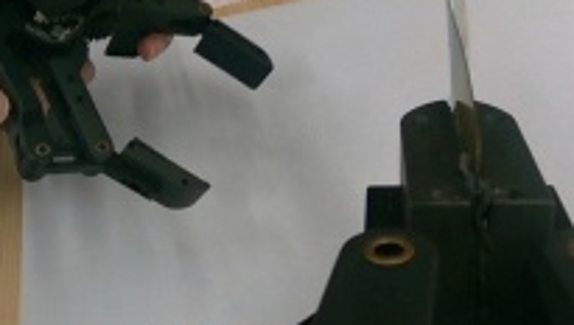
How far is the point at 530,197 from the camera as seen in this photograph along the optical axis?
7.7 centimetres

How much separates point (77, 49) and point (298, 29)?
0.167m

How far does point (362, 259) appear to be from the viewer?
2.79 inches

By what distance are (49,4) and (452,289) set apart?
238 mm

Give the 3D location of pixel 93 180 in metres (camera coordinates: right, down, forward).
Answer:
(-0.102, 0.009, 0.356)

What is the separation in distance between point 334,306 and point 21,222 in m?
0.321

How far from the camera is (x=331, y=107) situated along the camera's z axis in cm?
36.7

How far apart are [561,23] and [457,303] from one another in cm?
36.5

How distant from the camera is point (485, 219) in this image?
0.256ft

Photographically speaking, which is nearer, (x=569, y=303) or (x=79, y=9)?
(x=569, y=303)

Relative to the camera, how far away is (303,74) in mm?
388

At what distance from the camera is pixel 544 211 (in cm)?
7.6

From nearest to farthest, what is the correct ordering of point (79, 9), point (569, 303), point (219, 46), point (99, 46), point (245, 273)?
point (569, 303) → point (79, 9) → point (245, 273) → point (219, 46) → point (99, 46)

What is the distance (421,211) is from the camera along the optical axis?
0.263 feet

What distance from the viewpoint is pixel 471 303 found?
0.081m

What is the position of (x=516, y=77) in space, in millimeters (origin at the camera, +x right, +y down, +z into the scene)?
(144, -53, 362)

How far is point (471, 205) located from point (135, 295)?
0.834ft

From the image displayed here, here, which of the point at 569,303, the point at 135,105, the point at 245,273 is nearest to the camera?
the point at 569,303

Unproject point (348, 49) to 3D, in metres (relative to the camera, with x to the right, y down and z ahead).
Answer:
(0.041, -0.075, 0.398)

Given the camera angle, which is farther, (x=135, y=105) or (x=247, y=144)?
(x=135, y=105)

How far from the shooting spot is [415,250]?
0.071 metres

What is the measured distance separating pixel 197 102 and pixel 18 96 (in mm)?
131
